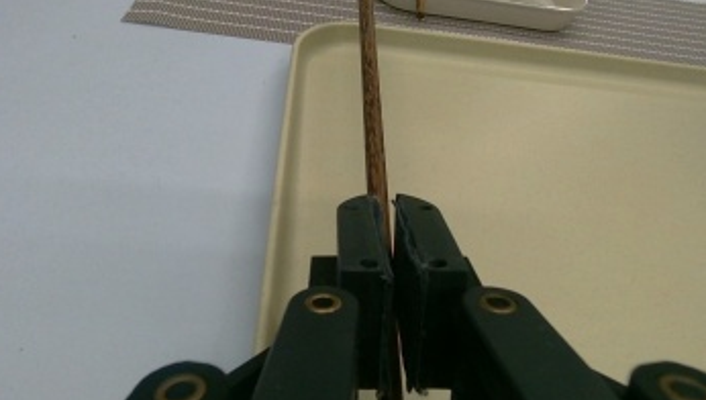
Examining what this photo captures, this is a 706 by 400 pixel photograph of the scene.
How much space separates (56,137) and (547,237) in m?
0.20

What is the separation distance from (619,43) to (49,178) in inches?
13.64

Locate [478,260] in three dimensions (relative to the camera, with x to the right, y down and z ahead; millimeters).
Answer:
(46, 22, 163)

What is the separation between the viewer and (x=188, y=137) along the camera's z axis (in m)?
0.18

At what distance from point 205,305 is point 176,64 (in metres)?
0.14

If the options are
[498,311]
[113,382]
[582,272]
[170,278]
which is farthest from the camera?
[582,272]

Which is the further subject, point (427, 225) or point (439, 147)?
point (439, 147)

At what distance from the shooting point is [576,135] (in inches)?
8.82

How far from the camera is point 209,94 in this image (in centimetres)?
20.4

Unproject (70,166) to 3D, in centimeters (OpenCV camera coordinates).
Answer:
(-10.6, -1.3, 16.3)

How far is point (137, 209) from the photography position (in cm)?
15.5

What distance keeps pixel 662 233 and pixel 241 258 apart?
17.2cm

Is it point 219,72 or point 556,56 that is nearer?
point 219,72

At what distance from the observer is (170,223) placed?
0.502 feet

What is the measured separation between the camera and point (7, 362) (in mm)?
114

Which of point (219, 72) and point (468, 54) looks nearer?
point (219, 72)

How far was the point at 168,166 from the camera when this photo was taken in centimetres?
17.1

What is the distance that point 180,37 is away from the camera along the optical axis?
232 millimetres

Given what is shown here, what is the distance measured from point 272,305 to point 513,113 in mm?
163

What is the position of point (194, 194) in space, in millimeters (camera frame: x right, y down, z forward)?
(-59, -2, 163)

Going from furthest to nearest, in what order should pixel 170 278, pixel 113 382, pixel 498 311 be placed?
pixel 170 278
pixel 113 382
pixel 498 311

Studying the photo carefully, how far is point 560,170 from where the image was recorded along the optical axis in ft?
0.67

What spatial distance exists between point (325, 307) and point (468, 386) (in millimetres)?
27
